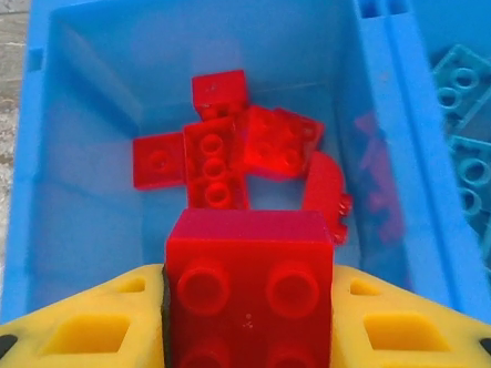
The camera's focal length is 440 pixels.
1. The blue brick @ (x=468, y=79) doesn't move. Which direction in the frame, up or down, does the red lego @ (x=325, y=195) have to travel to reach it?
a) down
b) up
b
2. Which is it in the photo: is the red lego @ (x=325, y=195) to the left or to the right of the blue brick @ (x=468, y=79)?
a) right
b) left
b
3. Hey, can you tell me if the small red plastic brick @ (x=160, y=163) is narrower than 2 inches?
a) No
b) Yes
b
